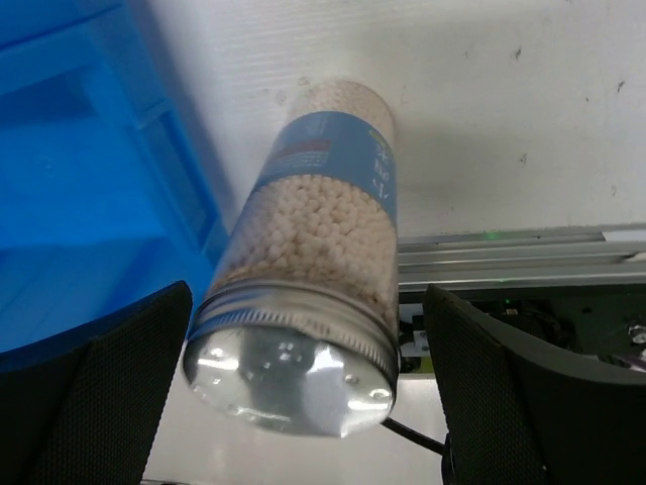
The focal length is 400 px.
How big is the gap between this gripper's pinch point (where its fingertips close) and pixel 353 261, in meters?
0.05

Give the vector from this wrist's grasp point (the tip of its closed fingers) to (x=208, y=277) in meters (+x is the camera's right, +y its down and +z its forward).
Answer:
(-0.057, -0.001, 0.069)

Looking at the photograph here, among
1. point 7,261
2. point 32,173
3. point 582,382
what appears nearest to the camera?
point 582,382

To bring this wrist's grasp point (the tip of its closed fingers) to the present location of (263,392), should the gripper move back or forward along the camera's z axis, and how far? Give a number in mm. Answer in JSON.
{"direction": "back", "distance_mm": 46}

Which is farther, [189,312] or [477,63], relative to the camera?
[477,63]

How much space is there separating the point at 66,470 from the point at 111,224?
0.743ft

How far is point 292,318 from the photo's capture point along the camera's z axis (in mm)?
88

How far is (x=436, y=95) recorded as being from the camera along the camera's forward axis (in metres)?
0.19

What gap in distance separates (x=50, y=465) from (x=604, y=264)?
310mm

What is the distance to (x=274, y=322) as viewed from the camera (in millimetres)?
88

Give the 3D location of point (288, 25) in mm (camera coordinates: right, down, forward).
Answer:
(-16, -103, 181)

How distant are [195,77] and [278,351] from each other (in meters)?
0.17

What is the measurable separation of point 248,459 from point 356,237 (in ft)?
1.68

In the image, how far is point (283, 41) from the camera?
186 millimetres

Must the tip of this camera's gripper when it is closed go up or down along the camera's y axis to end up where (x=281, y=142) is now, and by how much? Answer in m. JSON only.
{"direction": "up", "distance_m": 0.059}

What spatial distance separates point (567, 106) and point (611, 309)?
159 mm

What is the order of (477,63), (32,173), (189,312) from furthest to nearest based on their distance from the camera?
1. (32,173)
2. (477,63)
3. (189,312)

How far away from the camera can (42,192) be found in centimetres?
26.4

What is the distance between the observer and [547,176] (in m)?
0.22

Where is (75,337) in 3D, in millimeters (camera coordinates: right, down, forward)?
(-58, 21, 91)

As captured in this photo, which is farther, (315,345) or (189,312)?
(189,312)

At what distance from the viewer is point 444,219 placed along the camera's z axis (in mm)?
244

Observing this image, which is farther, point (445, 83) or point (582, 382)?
point (445, 83)

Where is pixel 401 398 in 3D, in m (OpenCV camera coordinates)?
(0.077, 0.148, 0.390)

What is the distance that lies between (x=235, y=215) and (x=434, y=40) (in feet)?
0.51

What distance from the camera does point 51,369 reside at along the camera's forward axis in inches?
2.93

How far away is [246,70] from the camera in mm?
197
